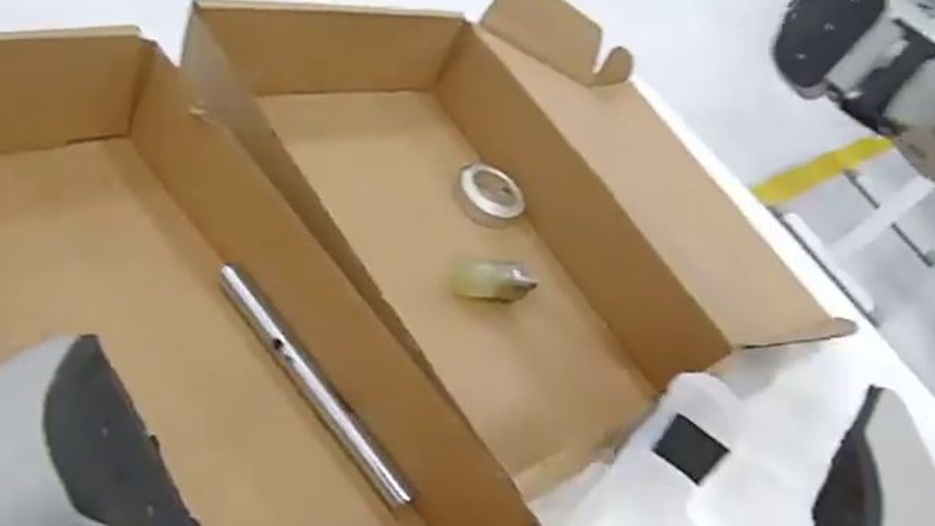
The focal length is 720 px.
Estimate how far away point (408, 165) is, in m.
0.50
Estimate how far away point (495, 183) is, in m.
0.52
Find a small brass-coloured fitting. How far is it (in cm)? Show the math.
Pixel: (490, 283)
Edge pixels: (452, 277), (537, 285)
Span in pixels = sqrt((537 - 452)^2 + (285 - 277)^2) = 85 px
True span ≈ 5.5 cm
Distance from the camera = focal length * true span / span in pixels = 720 * 5.5 / 85 = 46.6 cm
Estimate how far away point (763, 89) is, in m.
2.95
